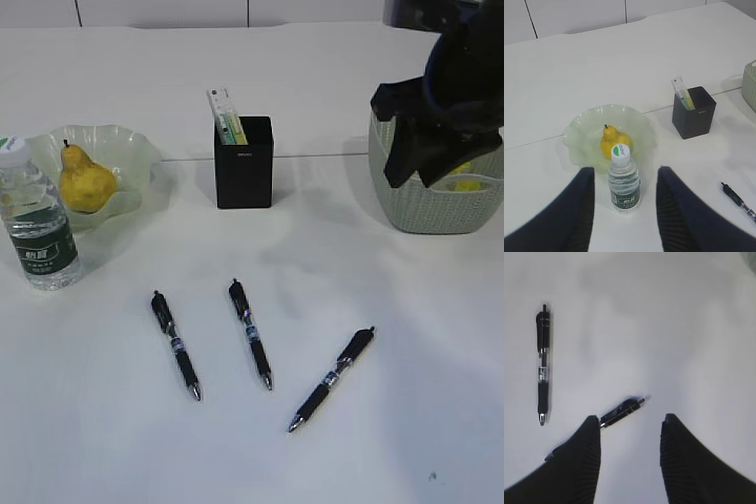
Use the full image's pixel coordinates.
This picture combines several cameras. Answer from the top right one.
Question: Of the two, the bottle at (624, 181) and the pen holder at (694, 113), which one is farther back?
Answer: That would be the pen holder.

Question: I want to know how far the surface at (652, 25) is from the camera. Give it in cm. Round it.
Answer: About 111 cm.

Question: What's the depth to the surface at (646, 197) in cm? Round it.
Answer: 56 cm or so.

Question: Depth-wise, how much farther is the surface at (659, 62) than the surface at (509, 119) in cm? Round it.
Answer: About 17 cm further away.

